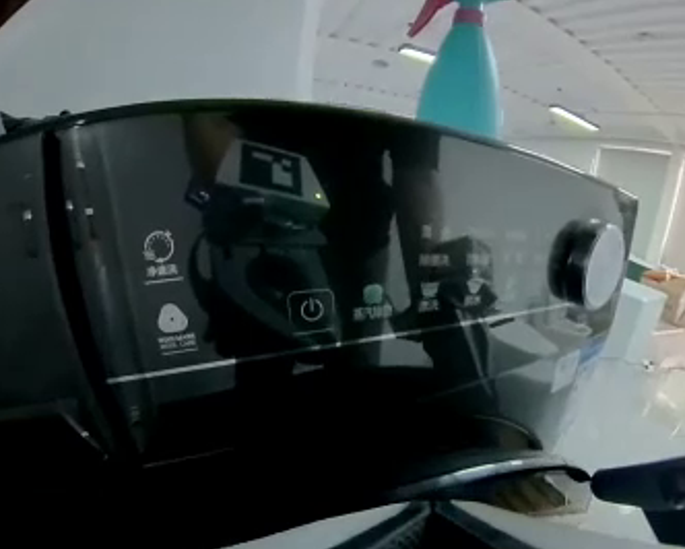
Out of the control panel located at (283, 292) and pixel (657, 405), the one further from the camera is pixel (657, 405).
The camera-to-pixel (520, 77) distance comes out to 365.5 centimetres.
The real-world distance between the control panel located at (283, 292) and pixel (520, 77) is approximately 507.4 centimetres.
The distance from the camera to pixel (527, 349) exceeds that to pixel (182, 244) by 7.1 centimetres.
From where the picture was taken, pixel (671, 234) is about 334.5 centimetres away.
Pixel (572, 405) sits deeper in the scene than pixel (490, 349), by 7.3 centimetres.
